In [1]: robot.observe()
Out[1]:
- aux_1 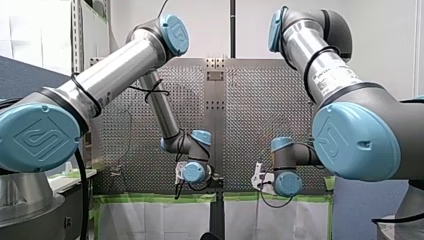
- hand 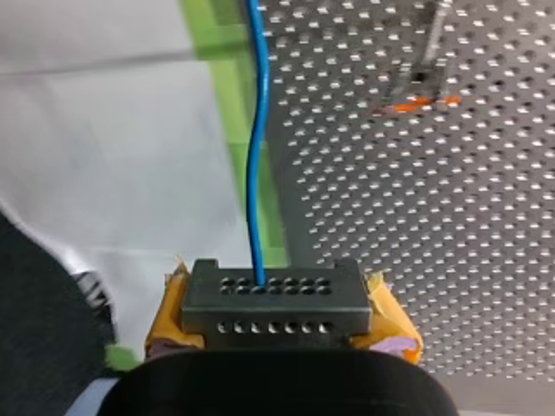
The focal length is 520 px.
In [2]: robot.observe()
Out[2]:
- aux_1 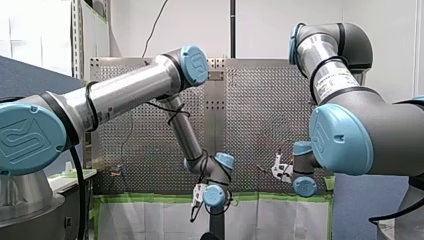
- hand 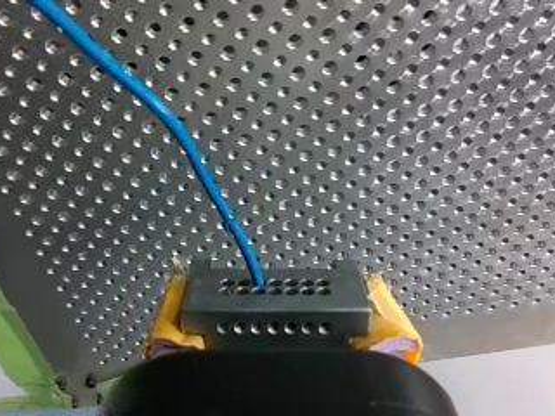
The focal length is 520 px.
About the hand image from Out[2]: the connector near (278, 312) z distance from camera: 11 centimetres.
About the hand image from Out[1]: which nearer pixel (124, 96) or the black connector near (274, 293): The black connector near (274, 293).
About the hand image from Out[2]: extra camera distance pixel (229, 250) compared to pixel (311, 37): 10 centimetres.
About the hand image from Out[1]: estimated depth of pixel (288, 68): 45 centimetres.
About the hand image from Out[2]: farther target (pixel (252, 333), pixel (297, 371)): Pixel (252, 333).
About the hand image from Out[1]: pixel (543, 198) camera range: 44 centimetres.
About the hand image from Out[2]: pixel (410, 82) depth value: 34 centimetres.
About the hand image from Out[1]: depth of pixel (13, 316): 64 centimetres.
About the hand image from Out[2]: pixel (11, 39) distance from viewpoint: 30 centimetres.
